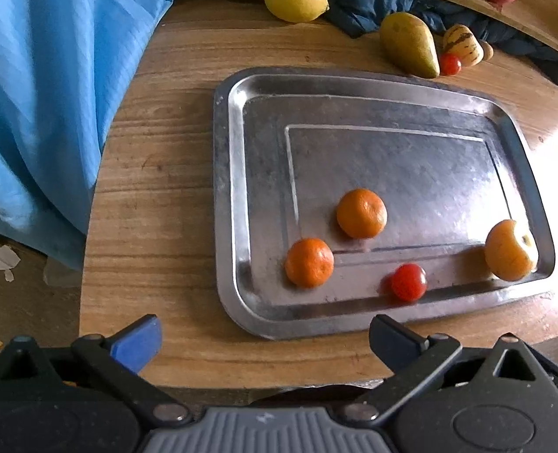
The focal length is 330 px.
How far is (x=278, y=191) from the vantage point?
8.77 inches

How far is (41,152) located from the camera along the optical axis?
19.9 cm

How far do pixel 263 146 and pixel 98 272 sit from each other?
0.480 feet

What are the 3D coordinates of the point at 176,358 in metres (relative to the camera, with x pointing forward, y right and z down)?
(0.180, -0.063, 0.081)

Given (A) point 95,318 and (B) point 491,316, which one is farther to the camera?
(B) point 491,316

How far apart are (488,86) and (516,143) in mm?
87

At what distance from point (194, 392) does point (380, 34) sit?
1.114ft

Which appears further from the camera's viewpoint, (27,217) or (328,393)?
(27,217)

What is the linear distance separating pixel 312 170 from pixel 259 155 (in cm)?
3.9

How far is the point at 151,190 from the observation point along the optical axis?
0.700 feet

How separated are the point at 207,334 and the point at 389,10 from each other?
359mm

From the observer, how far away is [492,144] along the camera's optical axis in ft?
0.869

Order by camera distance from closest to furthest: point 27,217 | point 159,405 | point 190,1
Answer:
point 159,405, point 27,217, point 190,1

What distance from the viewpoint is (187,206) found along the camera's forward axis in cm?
21.3

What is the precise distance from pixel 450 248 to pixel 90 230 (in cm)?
26.3

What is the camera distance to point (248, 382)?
0.595ft

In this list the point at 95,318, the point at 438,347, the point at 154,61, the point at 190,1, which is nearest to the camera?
the point at 438,347

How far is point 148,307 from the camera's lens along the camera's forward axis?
18.8cm

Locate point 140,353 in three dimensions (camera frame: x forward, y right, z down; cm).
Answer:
(10.1, -4.9, 4.5)

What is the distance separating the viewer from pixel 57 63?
0.156 meters

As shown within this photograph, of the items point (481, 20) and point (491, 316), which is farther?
point (481, 20)

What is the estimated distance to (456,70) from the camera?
0.282 m

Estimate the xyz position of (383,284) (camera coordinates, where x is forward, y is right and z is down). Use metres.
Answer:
(0.210, 0.071, 0.039)
